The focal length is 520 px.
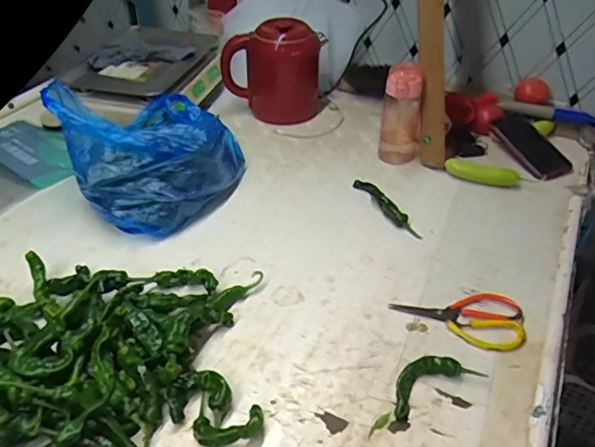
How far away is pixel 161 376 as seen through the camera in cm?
59.8

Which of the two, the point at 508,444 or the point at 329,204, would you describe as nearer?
the point at 508,444

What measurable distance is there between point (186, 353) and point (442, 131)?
686 millimetres

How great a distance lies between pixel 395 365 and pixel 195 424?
10.04 inches

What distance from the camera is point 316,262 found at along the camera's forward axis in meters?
0.806

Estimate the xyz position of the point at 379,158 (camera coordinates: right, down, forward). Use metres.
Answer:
(0.171, -0.135, 1.078)

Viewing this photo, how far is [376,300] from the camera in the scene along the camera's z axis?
75.0cm

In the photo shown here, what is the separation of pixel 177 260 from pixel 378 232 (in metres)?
0.333

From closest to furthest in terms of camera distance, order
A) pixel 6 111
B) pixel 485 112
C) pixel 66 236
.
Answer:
pixel 66 236 < pixel 485 112 < pixel 6 111

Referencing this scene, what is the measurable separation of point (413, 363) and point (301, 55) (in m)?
0.817

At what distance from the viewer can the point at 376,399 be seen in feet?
2.009

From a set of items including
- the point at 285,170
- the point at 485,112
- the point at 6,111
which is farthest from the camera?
the point at 6,111

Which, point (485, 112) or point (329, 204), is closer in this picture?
point (329, 204)

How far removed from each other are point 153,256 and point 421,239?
1.436ft

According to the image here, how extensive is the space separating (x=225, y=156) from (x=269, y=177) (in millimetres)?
97

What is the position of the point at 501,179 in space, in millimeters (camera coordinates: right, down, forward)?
(390, -85, 989)

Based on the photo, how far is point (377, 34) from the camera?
1396 millimetres

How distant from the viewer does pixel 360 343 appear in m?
0.679

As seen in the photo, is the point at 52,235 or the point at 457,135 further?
the point at 457,135

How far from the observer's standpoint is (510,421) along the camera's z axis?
0.594 meters

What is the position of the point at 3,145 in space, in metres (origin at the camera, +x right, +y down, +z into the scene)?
(-0.654, -0.173, 1.150)

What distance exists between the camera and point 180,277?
30.00 inches

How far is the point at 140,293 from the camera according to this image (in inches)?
28.38
